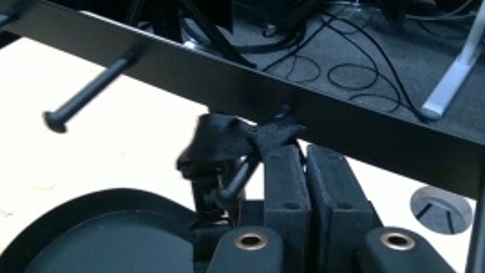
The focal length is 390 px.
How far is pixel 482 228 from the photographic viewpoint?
100 millimetres

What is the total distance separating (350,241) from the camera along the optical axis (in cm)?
7.7

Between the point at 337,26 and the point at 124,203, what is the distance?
5.199ft

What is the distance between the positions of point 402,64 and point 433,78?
13.3 cm

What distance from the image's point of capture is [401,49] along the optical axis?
1.569 metres

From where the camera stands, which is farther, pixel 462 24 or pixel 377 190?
pixel 462 24

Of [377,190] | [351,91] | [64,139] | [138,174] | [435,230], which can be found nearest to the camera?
[435,230]

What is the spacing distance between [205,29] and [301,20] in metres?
0.450

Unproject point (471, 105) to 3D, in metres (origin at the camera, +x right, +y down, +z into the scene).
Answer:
(0.792, -0.107, 1.316)

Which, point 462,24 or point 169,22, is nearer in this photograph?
point 169,22

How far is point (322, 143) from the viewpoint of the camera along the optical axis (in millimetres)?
123

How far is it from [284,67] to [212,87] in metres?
1.429

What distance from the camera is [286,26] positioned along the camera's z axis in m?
1.594

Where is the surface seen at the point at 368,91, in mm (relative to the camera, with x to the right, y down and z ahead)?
(457, -163, 1412)

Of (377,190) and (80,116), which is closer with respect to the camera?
(377,190)

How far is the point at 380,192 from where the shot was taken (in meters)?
0.324

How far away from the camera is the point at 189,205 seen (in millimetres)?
334

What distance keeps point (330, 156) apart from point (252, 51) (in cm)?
153.7

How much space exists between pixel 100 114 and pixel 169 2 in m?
1.143

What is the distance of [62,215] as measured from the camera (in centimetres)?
30.8

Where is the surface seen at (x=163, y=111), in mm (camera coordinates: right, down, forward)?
(-81, -26, 420)

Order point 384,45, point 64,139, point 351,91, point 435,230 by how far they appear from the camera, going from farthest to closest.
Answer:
1. point 384,45
2. point 351,91
3. point 64,139
4. point 435,230

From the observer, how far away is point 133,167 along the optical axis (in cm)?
36.9
